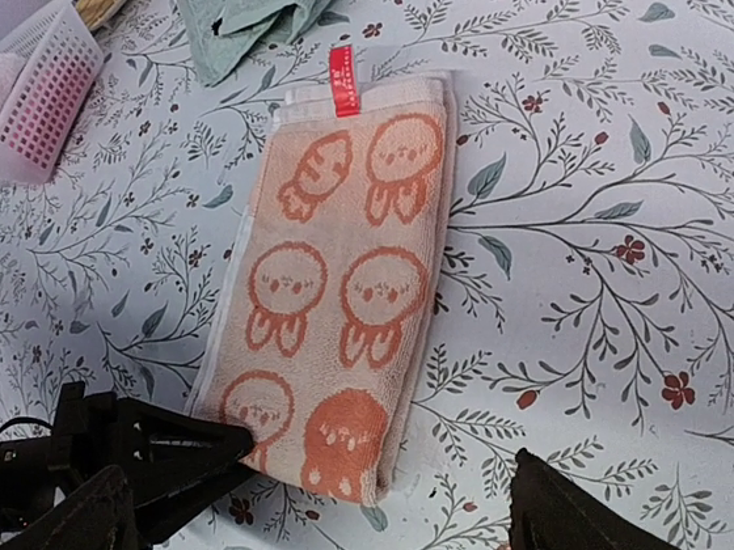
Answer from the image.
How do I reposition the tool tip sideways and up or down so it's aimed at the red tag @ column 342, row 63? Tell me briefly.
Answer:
0.016 m to the right and 0.090 m up.
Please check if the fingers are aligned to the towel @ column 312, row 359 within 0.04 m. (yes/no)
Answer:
No.
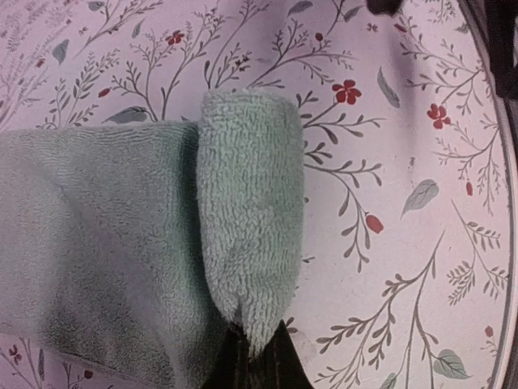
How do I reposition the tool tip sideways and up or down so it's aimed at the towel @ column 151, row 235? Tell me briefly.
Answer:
0.047 m to the left and 0.019 m up.
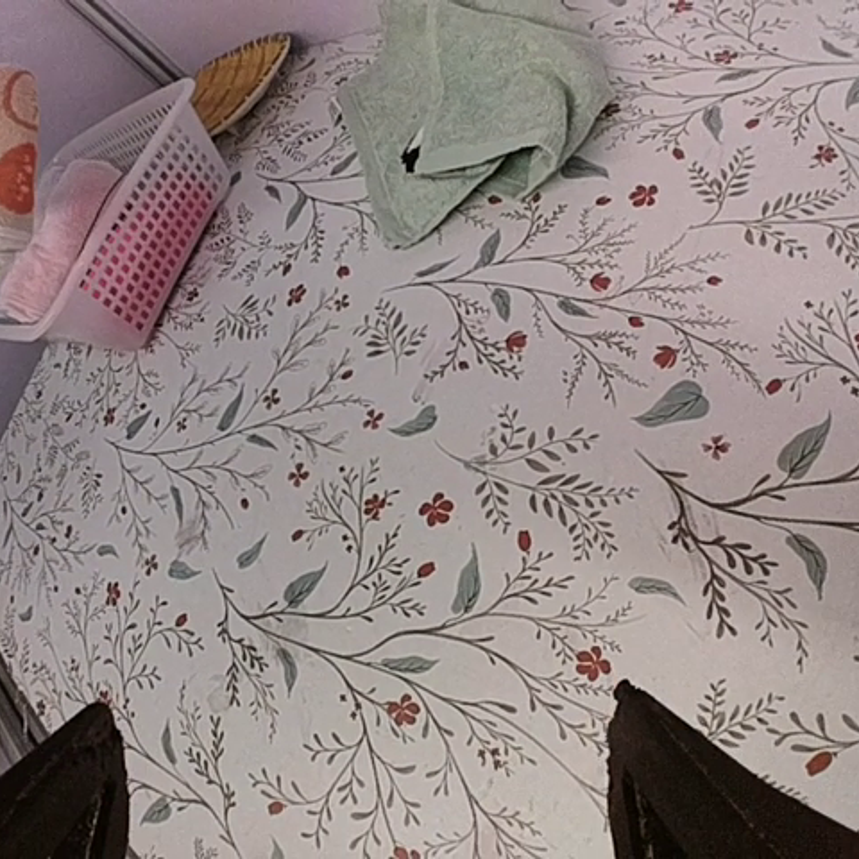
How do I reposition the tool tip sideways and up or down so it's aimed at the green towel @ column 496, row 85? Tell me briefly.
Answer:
0.085 m to the right and 0.137 m up.
